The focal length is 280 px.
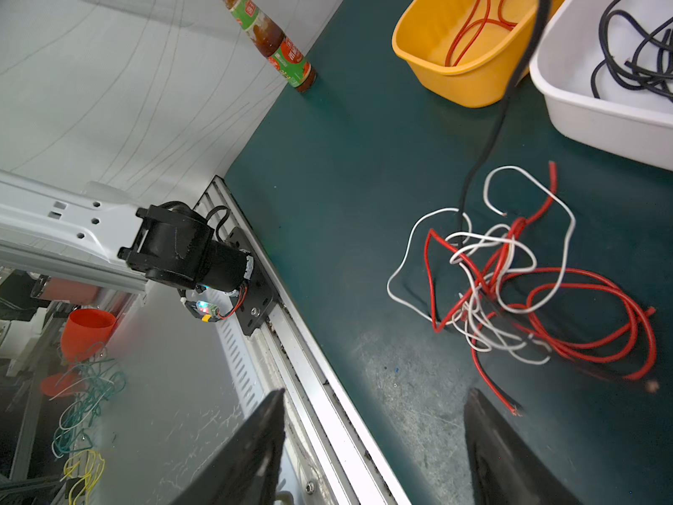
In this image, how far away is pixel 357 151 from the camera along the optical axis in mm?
401

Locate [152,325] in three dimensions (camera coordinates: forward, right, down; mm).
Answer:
(635, -364, 138)

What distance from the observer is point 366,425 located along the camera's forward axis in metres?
0.263

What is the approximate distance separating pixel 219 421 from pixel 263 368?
0.094m

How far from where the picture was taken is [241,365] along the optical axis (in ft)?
1.340

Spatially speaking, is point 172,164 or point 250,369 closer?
point 250,369

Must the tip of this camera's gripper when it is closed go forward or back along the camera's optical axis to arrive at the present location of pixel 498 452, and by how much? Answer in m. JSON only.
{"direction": "back", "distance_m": 0.030}

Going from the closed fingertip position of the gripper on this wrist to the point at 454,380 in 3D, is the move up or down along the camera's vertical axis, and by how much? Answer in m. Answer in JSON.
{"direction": "down", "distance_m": 0.050}

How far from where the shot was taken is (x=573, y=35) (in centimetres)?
20.4

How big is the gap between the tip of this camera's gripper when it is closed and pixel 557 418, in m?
0.166

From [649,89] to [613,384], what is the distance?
0.691ft

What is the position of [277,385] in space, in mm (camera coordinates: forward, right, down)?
(349, -66, 146)

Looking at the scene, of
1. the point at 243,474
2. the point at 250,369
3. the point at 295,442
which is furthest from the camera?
the point at 250,369

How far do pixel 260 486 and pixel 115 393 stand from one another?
715 millimetres

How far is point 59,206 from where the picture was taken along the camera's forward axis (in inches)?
12.77

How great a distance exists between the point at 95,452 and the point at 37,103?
57.6 cm

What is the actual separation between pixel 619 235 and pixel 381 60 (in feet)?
1.315

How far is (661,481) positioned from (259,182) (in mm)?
583

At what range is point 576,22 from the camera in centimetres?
19.9

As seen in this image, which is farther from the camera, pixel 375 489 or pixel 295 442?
pixel 295 442

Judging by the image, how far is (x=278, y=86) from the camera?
66.2 centimetres

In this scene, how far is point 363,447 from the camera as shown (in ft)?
0.870

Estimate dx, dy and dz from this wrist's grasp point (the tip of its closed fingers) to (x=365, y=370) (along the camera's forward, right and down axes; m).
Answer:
(0.186, 0.019, 0.061)

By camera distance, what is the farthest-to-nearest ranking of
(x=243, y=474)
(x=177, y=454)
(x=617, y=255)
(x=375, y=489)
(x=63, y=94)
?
(x=63, y=94)
(x=177, y=454)
(x=375, y=489)
(x=617, y=255)
(x=243, y=474)

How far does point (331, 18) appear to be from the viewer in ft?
2.028

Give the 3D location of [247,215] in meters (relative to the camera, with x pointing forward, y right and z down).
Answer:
(0.546, -0.158, -0.065)

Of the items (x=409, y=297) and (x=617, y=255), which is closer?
(x=617, y=255)
